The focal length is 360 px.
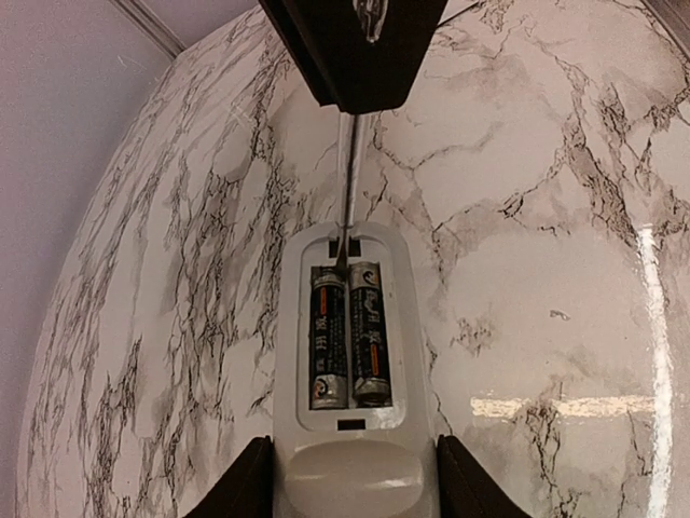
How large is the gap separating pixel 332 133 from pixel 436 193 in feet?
0.312

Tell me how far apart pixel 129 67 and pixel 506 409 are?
78.3cm

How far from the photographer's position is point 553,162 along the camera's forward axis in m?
0.148

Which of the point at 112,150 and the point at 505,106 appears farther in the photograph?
the point at 112,150

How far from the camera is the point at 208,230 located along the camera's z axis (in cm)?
25.1

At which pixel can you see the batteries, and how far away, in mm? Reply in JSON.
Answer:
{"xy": [328, 337], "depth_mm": 98}

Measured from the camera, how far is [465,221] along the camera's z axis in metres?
0.158

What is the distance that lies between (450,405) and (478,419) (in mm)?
12

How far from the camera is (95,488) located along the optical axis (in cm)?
20.6

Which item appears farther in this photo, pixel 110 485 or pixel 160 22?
pixel 160 22

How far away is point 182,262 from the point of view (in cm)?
25.2

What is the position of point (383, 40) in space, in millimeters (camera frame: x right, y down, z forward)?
(6, -45, 63)

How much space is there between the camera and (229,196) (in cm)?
25.7

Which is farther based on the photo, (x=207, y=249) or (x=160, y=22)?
(x=160, y=22)

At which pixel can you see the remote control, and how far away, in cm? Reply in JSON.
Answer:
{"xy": [350, 475], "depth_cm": 7.6}

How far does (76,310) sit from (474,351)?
41.8cm

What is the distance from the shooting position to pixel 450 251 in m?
0.156

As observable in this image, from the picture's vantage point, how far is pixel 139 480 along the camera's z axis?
18.7 cm

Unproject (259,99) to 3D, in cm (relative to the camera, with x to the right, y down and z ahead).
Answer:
(-8.5, -15.4, 30.5)
